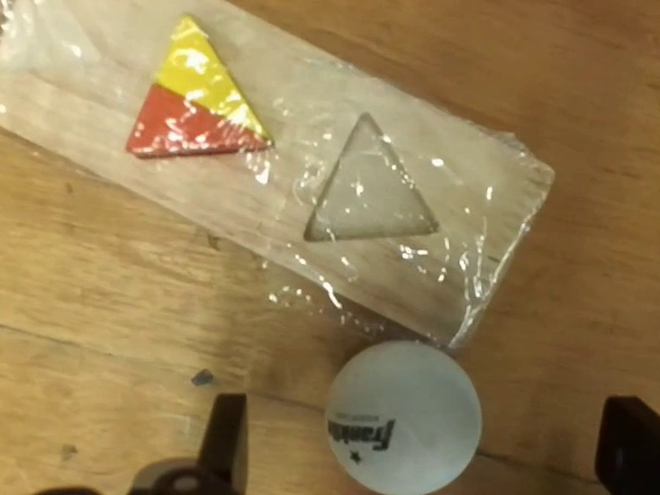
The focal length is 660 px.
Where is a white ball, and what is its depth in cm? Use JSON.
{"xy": [403, 410], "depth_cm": 15.5}
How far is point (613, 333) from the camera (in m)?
0.186
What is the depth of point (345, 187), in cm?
16.9
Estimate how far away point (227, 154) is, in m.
0.167
